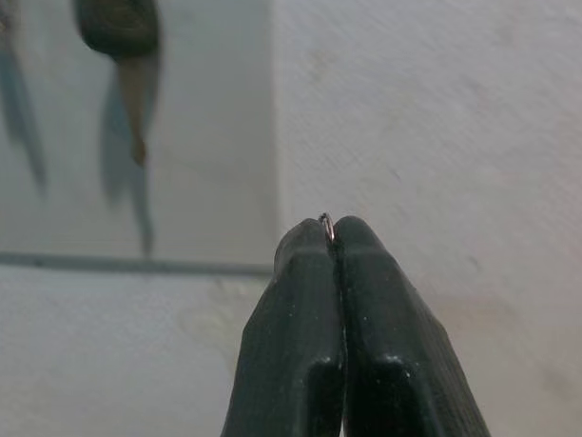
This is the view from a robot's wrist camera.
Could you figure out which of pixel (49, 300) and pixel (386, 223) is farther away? pixel (49, 300)
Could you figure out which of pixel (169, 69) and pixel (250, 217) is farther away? pixel (250, 217)
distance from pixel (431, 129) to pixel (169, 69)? 11.2 cm
